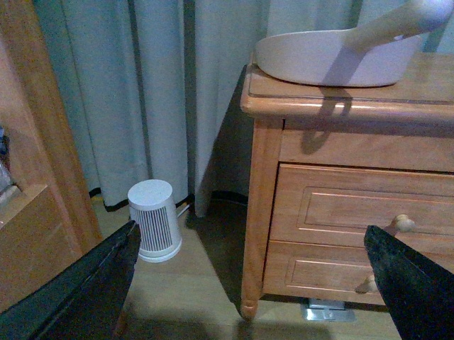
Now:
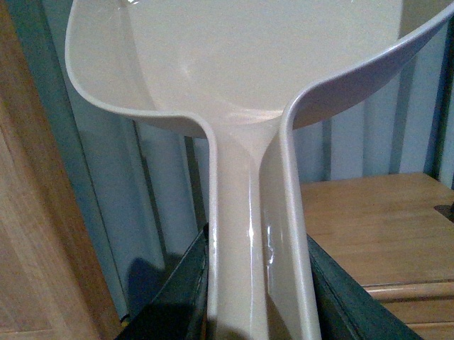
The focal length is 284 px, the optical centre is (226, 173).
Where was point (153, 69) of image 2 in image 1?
out of view
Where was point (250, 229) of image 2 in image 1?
moved
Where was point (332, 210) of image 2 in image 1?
hidden
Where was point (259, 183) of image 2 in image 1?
out of view
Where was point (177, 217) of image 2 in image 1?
[168, 114]
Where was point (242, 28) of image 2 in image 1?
out of view
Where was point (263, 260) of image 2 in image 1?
moved
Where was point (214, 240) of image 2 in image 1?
moved
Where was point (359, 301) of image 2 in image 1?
on the gripper
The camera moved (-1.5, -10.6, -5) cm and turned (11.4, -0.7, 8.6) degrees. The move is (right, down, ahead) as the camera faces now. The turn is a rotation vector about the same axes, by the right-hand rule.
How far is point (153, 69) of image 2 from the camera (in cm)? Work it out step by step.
Match in image 1: out of view, so can't triangulate
Depth by eye ≈ 20.2 cm
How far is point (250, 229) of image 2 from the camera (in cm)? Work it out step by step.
Match in image 1: it moved, so can't triangulate
Depth by eye ≈ 9.1 cm
